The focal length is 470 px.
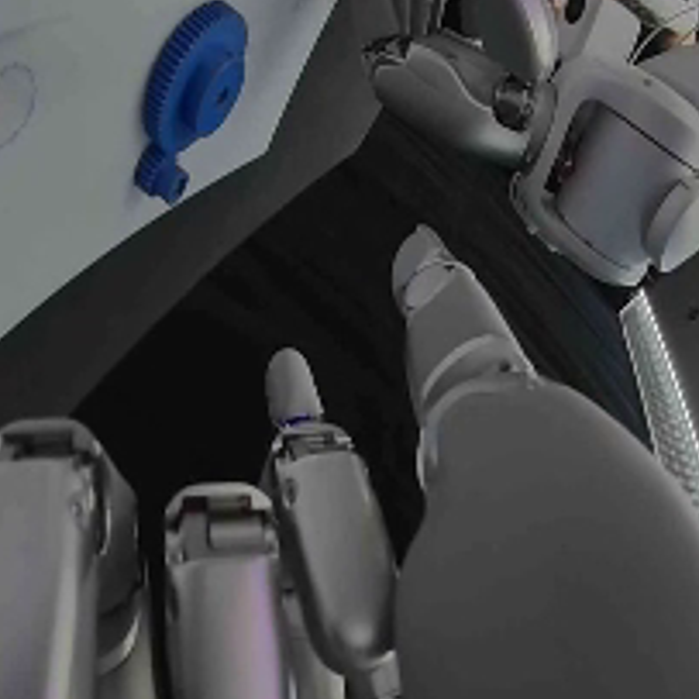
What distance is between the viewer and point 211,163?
0.992 feet

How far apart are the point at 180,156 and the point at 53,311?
0.097 meters

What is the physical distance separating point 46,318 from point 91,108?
4.02 inches

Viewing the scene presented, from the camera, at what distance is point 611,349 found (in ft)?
7.040

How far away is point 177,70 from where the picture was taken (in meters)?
0.183

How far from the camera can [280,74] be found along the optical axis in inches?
12.05

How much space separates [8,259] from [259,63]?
0.173 meters

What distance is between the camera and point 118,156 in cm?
19.9

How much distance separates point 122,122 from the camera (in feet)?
0.611

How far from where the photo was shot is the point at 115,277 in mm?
276

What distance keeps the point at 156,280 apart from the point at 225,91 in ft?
0.522

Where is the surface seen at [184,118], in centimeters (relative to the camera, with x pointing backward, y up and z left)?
(-20.6, 8.7, 7.7)

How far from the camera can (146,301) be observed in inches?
13.38

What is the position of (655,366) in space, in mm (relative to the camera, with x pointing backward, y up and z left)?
(-2153, -26, -1631)

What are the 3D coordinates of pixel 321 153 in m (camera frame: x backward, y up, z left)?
(-0.525, 0.180, 0.034)

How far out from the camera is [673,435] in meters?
1.844

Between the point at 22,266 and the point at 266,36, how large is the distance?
166 millimetres

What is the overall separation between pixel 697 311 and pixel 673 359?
0.828ft
